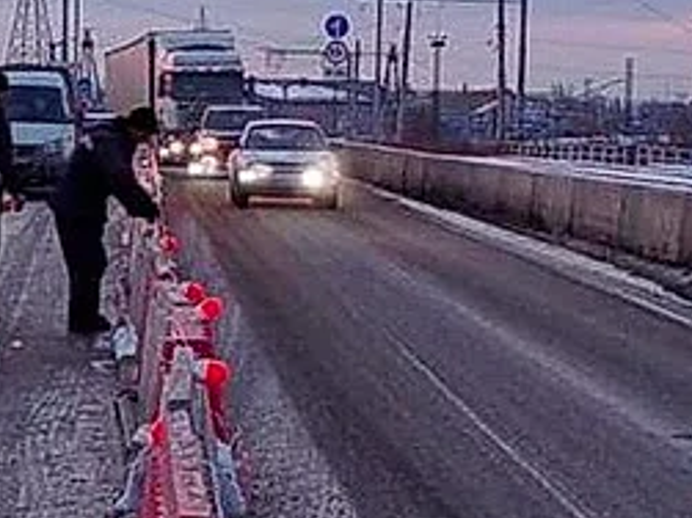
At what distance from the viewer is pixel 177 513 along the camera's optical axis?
808 centimetres

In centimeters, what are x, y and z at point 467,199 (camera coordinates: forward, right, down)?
(5087, 225, -110)

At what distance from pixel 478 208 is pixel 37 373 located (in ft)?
102

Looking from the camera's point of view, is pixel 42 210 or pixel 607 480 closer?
pixel 607 480

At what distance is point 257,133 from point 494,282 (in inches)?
861

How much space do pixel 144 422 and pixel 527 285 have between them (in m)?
14.4

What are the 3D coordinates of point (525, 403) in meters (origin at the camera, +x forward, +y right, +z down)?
(16.60, 1.09, 0.88)

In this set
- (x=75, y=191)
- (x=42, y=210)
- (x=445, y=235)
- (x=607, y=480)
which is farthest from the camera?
(x=42, y=210)

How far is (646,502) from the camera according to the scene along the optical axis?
12556 mm

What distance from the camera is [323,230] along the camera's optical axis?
40031 millimetres

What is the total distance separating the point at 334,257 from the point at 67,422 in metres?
17.2

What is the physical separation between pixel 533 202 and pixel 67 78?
14.2 metres

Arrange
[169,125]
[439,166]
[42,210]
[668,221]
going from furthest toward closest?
1. [169,125]
2. [439,166]
3. [42,210]
4. [668,221]

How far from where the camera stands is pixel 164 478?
29.6ft

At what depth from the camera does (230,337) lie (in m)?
21.0

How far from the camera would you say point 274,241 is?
36.6m

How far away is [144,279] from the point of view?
776 inches

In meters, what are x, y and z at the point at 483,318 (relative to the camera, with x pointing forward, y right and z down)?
(23.40, 1.18, 0.51)

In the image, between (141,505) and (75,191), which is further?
(75,191)

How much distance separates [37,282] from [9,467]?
13.7 meters

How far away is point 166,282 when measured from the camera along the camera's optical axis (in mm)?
16594

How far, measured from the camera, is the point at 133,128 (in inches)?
803

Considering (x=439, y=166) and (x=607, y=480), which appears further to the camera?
(x=439, y=166)
